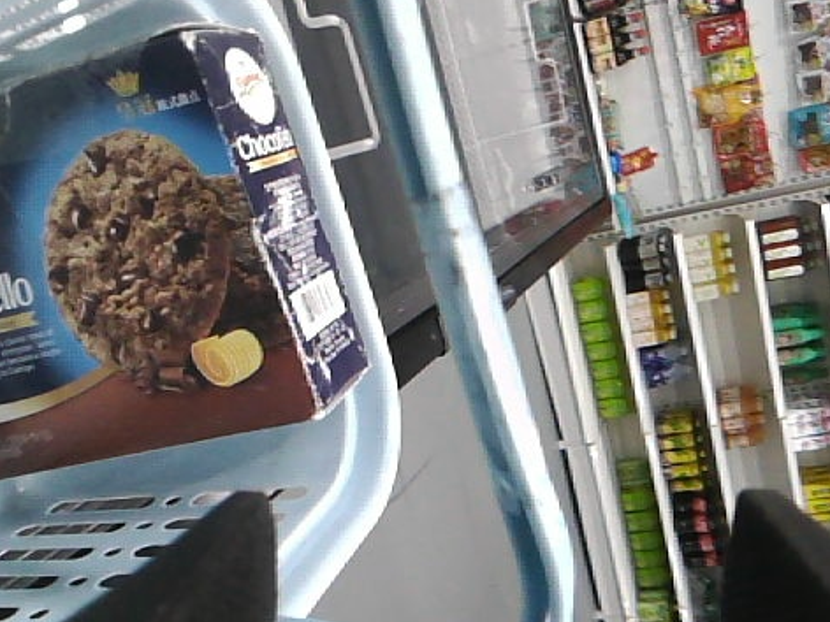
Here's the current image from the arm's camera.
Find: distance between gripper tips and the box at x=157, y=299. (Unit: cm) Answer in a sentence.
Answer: Measured at the fingertips, my distance to the box at x=157, y=299 is 19.8 centimetres.
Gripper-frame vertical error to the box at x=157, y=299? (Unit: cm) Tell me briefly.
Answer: It's 2.1 centimetres down.
